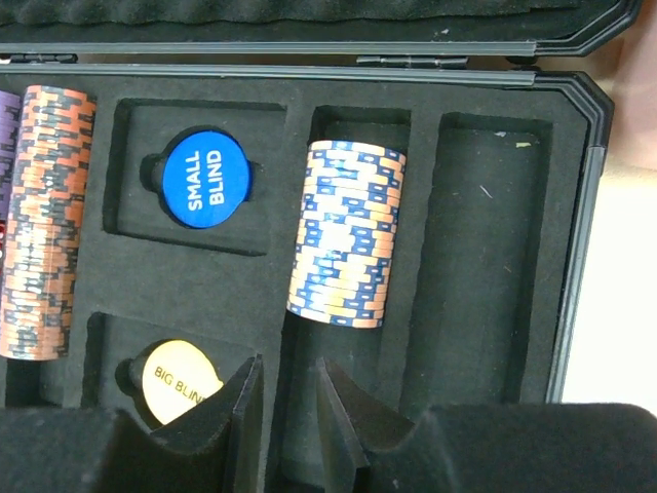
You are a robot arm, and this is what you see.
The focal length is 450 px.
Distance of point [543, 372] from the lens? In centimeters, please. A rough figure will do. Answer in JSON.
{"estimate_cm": 17}
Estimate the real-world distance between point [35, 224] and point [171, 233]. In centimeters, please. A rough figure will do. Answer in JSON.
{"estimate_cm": 7}
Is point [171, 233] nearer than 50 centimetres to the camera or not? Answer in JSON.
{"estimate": true}
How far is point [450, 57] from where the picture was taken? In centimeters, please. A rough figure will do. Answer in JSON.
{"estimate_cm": 18}
